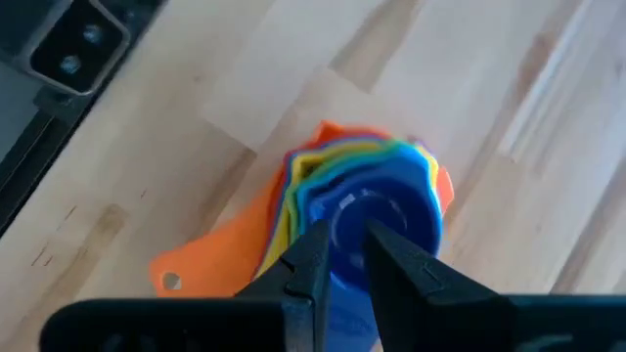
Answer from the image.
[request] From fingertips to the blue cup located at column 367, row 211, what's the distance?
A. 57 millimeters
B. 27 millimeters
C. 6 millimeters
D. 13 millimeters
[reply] B
